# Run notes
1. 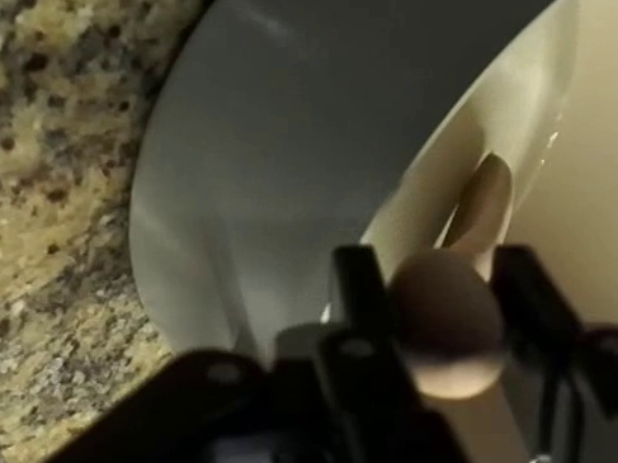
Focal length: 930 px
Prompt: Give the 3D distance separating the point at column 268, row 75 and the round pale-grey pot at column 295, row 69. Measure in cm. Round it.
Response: 1cm

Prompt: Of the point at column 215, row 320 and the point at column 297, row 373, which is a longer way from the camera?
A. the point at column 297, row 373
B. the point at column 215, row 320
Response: B

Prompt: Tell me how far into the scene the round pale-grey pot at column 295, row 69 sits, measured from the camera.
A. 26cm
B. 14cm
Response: A

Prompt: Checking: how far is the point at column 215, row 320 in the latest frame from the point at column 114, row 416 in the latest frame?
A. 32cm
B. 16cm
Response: B

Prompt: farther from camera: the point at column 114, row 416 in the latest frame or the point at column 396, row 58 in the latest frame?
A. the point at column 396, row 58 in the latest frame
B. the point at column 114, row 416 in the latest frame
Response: A

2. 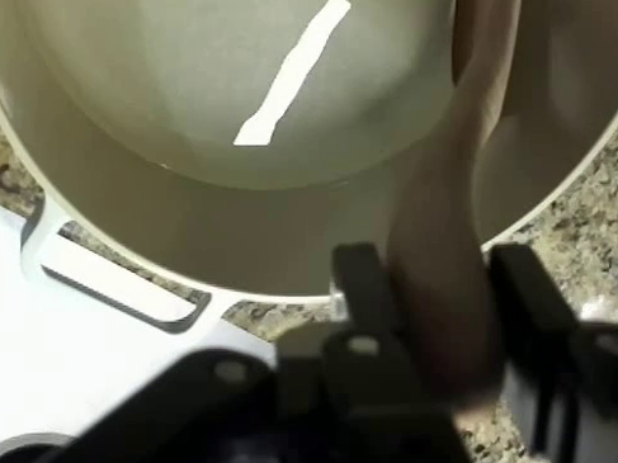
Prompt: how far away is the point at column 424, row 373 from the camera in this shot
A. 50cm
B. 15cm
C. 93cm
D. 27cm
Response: B

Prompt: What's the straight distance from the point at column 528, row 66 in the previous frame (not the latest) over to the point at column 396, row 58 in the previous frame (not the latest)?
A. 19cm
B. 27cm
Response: A

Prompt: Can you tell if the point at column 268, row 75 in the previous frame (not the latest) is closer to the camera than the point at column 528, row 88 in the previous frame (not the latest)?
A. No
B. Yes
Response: B

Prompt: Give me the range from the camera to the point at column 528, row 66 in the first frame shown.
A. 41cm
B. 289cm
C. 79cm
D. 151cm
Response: A

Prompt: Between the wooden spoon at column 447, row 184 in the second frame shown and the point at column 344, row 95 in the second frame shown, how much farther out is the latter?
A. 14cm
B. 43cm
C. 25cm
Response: C

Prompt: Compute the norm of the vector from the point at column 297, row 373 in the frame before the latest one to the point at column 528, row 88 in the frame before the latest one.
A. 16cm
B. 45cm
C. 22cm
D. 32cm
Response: D

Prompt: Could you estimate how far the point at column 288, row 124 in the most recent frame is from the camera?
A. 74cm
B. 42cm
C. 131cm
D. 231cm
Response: B

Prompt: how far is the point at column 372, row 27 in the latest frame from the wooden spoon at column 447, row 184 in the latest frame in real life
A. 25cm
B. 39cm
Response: A

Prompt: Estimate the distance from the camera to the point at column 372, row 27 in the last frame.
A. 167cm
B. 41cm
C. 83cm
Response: B

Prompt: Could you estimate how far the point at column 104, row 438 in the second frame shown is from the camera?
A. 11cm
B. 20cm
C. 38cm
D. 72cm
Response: A

